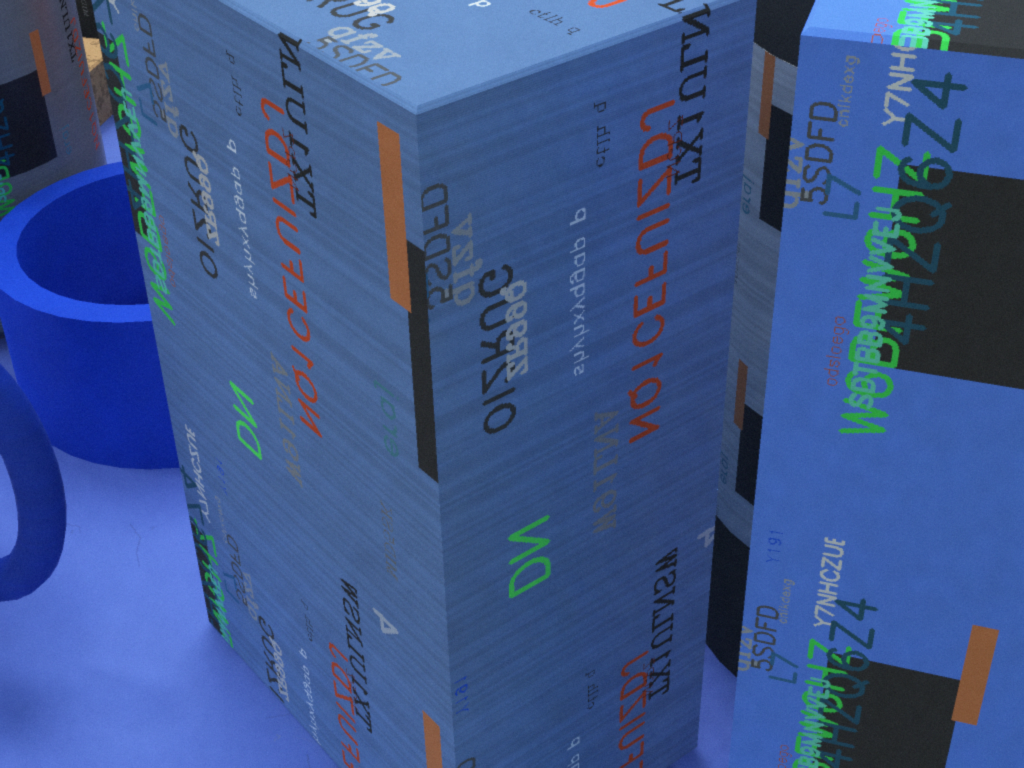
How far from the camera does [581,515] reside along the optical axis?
10.36 inches

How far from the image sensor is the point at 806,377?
20.1 centimetres

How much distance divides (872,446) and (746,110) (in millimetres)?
65

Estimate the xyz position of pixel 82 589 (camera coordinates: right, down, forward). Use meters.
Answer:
(-0.106, 0.051, 0.375)

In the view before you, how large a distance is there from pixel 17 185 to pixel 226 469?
0.169m

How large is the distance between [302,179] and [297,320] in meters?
0.030

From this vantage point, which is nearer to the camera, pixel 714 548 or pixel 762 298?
pixel 762 298

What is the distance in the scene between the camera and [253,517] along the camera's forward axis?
0.310 m

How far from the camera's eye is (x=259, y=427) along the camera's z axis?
287 mm

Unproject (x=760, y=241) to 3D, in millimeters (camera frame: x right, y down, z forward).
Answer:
(47, -27, 284)

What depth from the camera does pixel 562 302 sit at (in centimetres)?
23.4

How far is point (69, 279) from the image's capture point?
17.78 inches

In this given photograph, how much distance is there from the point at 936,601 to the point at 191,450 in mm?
170

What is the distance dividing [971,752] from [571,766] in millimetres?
93

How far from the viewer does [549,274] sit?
0.752ft

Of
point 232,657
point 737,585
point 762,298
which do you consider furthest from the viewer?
point 232,657

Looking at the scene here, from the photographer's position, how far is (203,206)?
0.878ft

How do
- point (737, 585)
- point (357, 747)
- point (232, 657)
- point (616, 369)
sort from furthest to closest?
point (232, 657) → point (737, 585) → point (357, 747) → point (616, 369)

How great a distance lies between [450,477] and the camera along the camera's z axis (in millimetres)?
236

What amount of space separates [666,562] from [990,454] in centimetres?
9.8

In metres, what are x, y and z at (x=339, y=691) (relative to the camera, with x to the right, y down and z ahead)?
(-0.035, 0.063, 0.309)

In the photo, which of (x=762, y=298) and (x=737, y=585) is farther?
(x=737, y=585)
